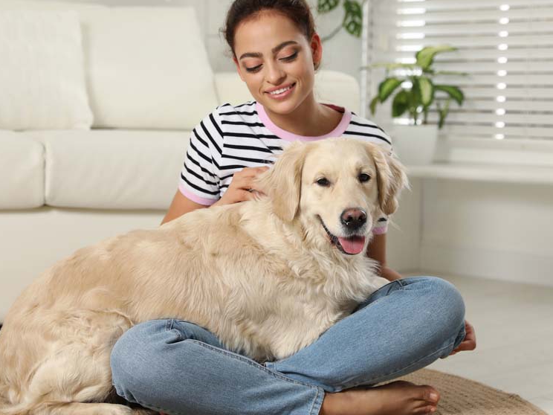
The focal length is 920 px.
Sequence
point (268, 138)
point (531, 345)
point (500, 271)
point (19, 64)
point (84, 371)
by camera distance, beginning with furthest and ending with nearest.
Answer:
point (500, 271) > point (19, 64) > point (531, 345) > point (268, 138) > point (84, 371)

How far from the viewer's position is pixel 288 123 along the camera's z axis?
222 cm

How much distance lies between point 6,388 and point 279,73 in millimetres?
908

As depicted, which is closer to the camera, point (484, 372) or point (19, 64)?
point (484, 372)

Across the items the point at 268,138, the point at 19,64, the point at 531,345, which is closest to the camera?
the point at 268,138

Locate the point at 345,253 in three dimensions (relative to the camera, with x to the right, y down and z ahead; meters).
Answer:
(0.14, 0.10, 1.88)

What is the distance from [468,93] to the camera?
426cm

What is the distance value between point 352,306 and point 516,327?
1225 mm

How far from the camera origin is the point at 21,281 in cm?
282

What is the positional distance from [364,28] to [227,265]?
303cm

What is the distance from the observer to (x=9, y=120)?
3.28 metres

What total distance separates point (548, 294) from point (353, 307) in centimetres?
192

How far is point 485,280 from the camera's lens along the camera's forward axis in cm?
404

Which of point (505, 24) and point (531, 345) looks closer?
point (531, 345)

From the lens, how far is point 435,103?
4.38 meters

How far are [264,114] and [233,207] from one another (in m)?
0.37

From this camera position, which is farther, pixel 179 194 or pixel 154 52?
pixel 154 52

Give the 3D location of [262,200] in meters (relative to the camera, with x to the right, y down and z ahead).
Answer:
(-0.03, -0.02, 1.97)

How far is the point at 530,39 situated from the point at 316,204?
8.37 feet

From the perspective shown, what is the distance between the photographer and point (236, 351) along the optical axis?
1.91 meters

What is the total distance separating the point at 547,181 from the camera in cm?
367

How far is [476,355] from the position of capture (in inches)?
104

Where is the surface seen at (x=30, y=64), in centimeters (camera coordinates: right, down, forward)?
(-90, -52, 339)
